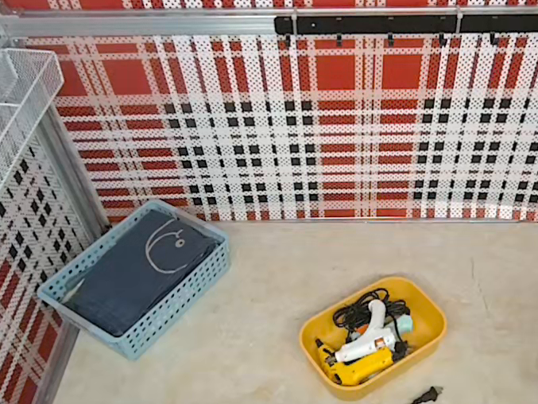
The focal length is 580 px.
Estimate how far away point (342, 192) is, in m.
1.250
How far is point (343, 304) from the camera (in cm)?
102.8
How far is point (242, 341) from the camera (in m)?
1.057
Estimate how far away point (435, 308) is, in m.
1.018
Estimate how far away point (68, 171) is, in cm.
111.4
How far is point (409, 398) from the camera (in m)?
0.975
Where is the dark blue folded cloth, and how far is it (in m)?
(160, 248), 1.093 m
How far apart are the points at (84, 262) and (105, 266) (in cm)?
3.7
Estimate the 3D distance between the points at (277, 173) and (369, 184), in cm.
19.3
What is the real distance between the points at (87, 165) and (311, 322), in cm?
57.0
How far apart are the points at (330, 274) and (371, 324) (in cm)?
20.6
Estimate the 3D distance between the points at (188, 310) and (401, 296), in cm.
40.2
